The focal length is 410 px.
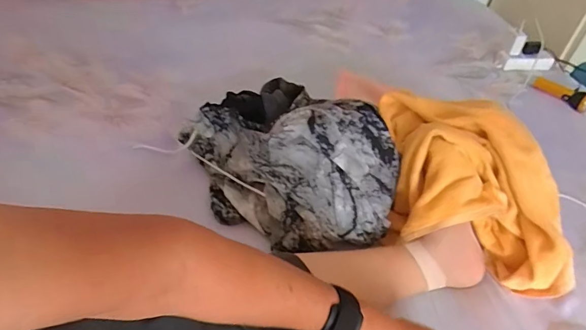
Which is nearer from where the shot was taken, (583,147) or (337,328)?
(337,328)

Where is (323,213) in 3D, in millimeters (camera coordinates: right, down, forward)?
(42, 67, 562)

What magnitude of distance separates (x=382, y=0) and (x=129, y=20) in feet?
2.405

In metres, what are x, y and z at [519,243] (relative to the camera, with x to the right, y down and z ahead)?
(0.308, 0.107, 0.555)

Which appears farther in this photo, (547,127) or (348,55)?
(348,55)

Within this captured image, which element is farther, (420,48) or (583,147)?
(420,48)

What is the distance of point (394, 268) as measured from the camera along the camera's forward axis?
54.7cm

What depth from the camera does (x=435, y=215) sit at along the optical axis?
53.2 centimetres

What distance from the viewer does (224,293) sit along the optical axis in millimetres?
326

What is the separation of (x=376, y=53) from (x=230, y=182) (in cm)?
53.8

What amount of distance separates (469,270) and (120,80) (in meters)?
0.723

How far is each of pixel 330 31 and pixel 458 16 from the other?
12.68 inches

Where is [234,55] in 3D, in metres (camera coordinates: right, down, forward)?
(-0.150, -0.283, 1.058)

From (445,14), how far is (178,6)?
2.306 ft

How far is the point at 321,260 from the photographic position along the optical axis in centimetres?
52.6

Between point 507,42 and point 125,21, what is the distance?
40.60 inches

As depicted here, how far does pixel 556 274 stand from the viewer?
52.1cm

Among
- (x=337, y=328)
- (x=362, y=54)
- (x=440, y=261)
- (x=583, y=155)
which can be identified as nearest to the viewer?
(x=337, y=328)

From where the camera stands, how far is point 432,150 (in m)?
0.548

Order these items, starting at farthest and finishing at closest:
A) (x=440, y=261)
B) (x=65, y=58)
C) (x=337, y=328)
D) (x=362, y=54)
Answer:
(x=362, y=54)
(x=65, y=58)
(x=440, y=261)
(x=337, y=328)

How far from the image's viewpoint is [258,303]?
1.114 feet

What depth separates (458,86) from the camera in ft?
3.101

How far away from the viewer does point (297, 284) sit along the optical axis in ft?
1.166
